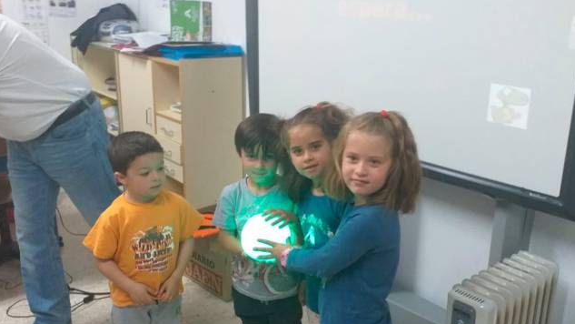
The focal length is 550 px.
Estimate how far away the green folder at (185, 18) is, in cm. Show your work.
Endpoints: (185, 0), (185, 41)
True span ≈ 24.6 cm
Span in pixels = 41 − 0 = 41 px
Distance from the camera = focal length × true span ÷ span in pixels = 550 × 24.6 ÷ 41 = 330.0 cm
